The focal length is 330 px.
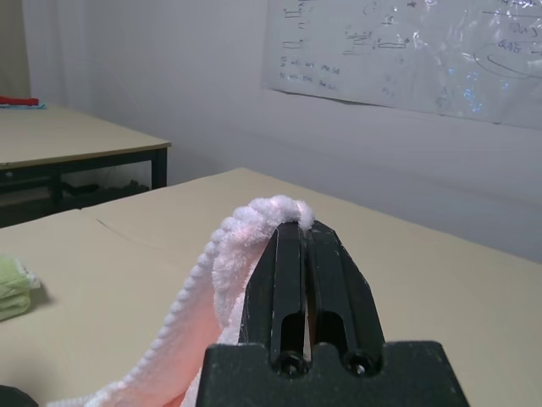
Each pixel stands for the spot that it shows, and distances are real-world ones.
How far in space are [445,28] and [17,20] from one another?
236.2 centimetres

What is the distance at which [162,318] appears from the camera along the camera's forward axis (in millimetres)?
480

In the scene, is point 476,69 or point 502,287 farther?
point 476,69

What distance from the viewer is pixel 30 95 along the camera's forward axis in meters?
2.185

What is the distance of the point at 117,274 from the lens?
0.561m

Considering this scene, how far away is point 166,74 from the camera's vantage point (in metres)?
1.749

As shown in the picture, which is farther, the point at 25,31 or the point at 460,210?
the point at 25,31

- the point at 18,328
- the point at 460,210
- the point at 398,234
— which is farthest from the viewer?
the point at 460,210

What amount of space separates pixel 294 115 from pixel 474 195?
728 mm

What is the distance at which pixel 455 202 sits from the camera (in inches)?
44.51

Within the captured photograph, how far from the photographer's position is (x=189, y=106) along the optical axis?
5.649 ft

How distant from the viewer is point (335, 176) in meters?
1.361

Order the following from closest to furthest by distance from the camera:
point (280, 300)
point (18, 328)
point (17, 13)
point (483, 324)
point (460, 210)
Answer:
point (280, 300), point (18, 328), point (483, 324), point (460, 210), point (17, 13)

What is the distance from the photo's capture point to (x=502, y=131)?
1.008 meters

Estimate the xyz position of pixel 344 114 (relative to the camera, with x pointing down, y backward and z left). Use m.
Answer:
(-0.337, -1.267, -0.291)

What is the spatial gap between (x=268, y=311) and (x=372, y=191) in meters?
1.275

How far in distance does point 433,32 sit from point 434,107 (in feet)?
0.746

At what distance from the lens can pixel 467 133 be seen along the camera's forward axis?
1.060 metres

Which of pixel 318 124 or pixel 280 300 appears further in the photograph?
pixel 318 124

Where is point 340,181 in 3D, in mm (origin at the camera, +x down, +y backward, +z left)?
(-91, -1353, -297)

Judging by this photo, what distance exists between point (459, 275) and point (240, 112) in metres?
1.148

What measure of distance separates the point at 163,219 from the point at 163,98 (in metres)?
1.251

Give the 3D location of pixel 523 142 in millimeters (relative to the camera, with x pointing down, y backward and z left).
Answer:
(-184, -985, -763)
